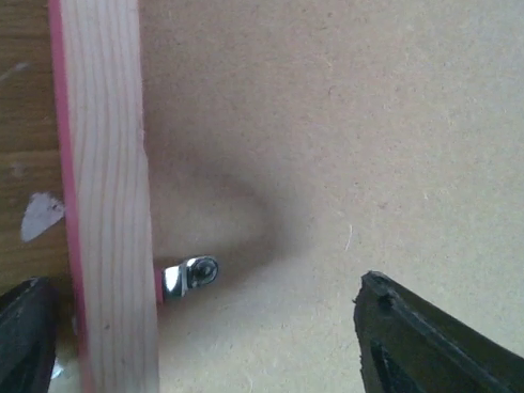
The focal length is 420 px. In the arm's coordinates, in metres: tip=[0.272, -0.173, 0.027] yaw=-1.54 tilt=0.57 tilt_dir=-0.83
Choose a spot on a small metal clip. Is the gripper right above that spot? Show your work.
Small metal clip: at (196, 272)
Where the gripper would land: (177, 276)
Offset right in the image ≈ 0.006 m
Offset up in the image ≈ 0.001 m
Image right, in the arm's axes = (cos(yaw), sin(yaw)) = (cos(-1.54), sin(-1.54)) = (0.031, -1.000)
Image up, in the arm's axes = (-sin(yaw), cos(yaw)) = (1.000, 0.031)
Move = offset right × image right + offset up × image up = 0.006 × (0.031, -1.000) + 0.001 × (1.000, 0.031) = (0.001, -0.006) m
Goal = tip + move = (0.272, -0.173) + (0.001, -0.006) = (0.273, -0.179) m
Distance to move = √(0.001² + (-0.006)²) = 0.006 m
Lined up (within 0.02 m)? 0.006 < 0.02, so yes
